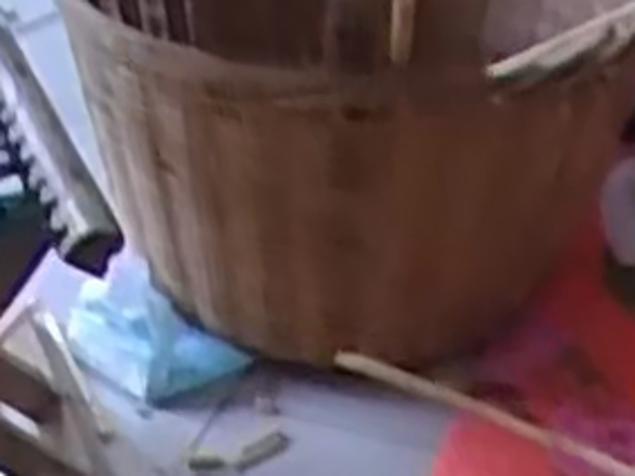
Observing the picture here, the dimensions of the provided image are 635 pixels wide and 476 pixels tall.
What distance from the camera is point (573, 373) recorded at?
3.444ft

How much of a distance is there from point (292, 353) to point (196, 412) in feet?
0.254

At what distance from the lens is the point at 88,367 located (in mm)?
1003

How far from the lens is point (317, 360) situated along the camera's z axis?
1.021m

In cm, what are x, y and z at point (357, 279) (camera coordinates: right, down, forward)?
(2.5, 2.6, 98.3)

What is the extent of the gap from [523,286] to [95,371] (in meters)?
0.279

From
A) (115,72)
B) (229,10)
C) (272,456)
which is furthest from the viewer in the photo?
(229,10)

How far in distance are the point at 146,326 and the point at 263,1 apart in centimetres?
24.2

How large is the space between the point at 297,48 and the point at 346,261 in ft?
0.665

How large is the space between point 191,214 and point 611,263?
0.286 meters

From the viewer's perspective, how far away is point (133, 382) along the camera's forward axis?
0.997 metres

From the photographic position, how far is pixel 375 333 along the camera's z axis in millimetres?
1028

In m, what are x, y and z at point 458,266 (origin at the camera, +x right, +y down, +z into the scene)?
(0.088, 0.018, 0.988)

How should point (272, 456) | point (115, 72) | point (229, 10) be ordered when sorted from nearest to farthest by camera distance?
point (115, 72) < point (272, 456) < point (229, 10)

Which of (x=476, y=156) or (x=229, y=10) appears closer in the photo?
(x=476, y=156)

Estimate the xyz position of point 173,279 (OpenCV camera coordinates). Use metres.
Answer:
(-0.089, 0.026, 0.982)

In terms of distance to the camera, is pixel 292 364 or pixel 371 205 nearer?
pixel 371 205

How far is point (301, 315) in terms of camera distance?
0.994 metres

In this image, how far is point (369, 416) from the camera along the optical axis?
1.003 metres

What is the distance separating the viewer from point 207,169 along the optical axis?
2.933ft

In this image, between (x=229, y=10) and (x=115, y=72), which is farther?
(x=229, y=10)

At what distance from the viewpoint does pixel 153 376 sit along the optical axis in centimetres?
99.8

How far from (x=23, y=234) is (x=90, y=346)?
0.809 ft
